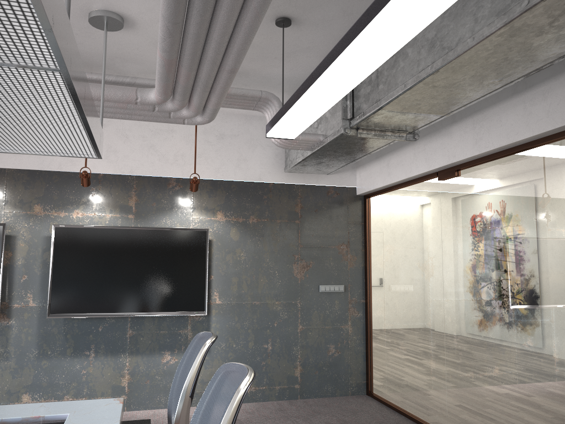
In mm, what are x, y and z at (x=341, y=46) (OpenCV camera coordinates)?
(263, -731, 2166)

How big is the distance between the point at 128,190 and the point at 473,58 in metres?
3.93

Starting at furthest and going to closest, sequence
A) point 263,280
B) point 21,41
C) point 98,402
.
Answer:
point 263,280 → point 98,402 → point 21,41

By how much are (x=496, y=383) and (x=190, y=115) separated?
129 inches

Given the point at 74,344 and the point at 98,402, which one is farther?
the point at 74,344

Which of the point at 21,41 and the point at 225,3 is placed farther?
the point at 225,3

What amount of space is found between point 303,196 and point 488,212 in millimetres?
2467

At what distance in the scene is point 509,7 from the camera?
7.53ft

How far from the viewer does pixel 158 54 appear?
120 inches

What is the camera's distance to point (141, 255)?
5.27 metres

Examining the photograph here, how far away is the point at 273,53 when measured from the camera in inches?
165

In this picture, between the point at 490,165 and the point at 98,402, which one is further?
the point at 490,165

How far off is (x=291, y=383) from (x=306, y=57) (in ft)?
11.9

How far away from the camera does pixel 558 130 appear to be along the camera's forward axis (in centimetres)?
324

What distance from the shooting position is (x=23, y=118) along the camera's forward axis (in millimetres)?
2635

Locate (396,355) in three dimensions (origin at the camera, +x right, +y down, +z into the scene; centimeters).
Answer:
(124, 156, 532)

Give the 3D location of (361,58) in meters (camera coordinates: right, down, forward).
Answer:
(0.35, -0.68, 2.17)

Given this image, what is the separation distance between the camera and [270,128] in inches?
134

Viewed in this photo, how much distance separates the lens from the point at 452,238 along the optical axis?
4.43 m

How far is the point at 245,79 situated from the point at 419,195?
2.10 m

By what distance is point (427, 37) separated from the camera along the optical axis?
9.74 ft

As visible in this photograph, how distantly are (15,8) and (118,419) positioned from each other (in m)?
1.96

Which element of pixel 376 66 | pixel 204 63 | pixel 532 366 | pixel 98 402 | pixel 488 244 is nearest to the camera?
pixel 376 66
